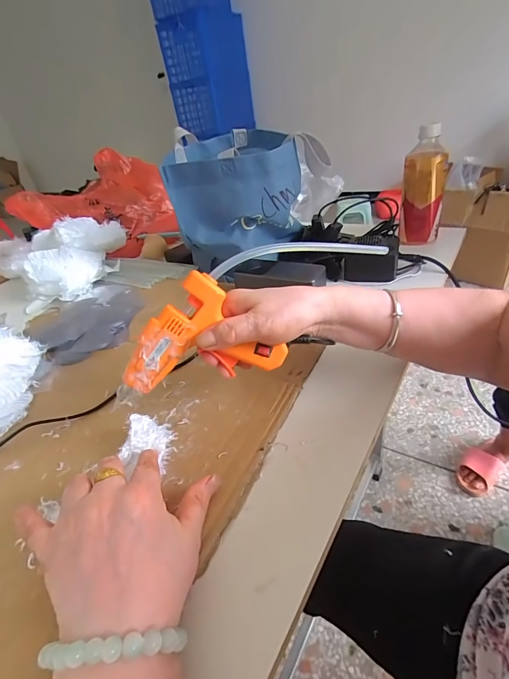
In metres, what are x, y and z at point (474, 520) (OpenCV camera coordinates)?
(0.625, 0.513, 0.983)

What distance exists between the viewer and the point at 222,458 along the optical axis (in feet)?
1.01

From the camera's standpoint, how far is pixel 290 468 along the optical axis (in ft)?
0.97

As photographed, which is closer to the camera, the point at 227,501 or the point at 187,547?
the point at 187,547

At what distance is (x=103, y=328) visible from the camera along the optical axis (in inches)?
20.22

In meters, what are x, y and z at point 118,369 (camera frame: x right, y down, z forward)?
(-0.184, 0.039, 0.462)

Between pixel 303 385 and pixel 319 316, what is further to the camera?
pixel 303 385

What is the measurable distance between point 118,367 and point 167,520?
275 mm

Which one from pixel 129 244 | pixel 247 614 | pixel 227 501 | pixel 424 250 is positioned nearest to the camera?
pixel 247 614

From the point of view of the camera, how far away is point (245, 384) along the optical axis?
38.3cm

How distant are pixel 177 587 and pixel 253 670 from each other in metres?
0.06

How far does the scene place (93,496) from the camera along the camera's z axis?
0.761 feet

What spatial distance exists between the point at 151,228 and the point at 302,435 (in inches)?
30.01

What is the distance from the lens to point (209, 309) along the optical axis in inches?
11.39

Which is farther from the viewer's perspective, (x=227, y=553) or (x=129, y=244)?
(x=129, y=244)

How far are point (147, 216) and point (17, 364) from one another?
59.9 cm

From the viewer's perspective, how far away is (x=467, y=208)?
200.9cm

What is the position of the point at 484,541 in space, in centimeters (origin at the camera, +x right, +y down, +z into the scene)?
(63.1, 55.3, 94.9)

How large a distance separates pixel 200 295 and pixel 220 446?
0.462 ft

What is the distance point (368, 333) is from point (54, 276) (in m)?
0.58

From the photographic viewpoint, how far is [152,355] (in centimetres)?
28.3

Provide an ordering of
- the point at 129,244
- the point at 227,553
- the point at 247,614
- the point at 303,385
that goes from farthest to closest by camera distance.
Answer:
1. the point at 129,244
2. the point at 303,385
3. the point at 227,553
4. the point at 247,614

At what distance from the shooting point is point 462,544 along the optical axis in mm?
409
